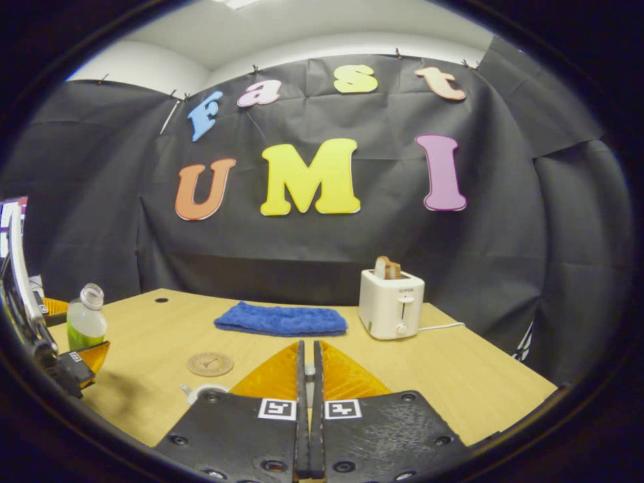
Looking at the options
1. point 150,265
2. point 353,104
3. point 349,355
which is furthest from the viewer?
point 150,265

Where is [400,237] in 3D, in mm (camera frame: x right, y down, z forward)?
(249, -14, 651)

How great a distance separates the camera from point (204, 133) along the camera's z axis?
83.7cm

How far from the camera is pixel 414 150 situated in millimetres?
634

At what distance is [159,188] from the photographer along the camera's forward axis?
80.7 cm

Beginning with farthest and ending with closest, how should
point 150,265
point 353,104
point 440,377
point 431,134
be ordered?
point 150,265
point 353,104
point 431,134
point 440,377

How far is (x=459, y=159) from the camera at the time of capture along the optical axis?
22.81 inches

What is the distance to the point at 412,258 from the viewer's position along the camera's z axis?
25.58 inches

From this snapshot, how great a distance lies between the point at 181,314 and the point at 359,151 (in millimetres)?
854

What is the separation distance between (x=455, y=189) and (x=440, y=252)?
23.9cm

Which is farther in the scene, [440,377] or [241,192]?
[241,192]

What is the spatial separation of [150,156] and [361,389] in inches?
52.41

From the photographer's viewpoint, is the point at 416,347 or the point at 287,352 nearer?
the point at 287,352

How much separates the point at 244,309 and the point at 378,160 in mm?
694

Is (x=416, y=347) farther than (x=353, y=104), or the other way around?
(x=353, y=104)

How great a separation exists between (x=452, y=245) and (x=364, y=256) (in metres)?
0.298

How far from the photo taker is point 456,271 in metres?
0.611

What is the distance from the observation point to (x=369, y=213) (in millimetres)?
671

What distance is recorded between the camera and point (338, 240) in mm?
689

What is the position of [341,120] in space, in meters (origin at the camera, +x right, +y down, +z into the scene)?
(0.081, -0.536, 0.720)

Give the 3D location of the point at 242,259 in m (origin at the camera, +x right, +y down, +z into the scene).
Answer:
(-0.282, 0.074, 0.730)

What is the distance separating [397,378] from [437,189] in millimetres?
601

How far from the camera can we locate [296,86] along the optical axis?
30.63 inches
